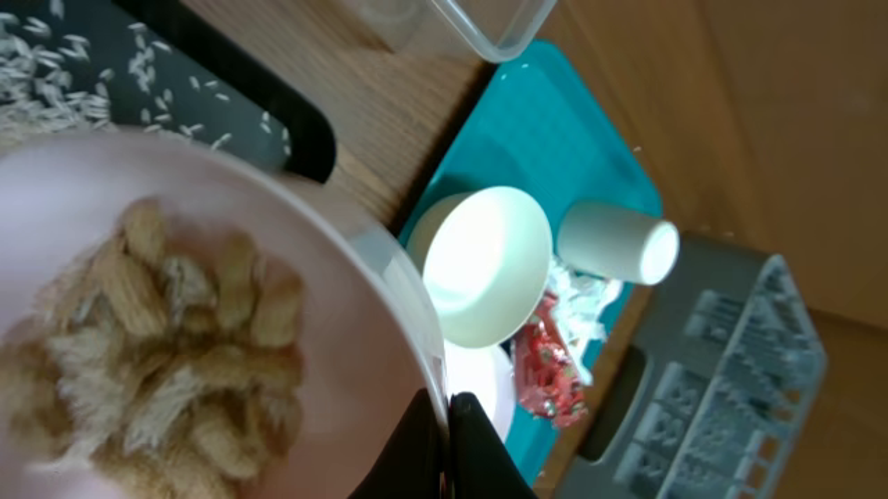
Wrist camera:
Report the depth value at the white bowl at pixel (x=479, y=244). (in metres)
That's 0.359 m.

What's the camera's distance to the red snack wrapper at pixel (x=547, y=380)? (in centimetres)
Somewhere near 38.0 cm.

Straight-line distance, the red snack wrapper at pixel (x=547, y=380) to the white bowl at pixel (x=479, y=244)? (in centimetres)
Best guess: 13.0 cm.

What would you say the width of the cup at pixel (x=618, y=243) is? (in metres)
Roughly 0.062 m.

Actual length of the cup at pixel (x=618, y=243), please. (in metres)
It's 0.102 m long.

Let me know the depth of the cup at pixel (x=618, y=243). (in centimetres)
Maybe 38.5 cm.

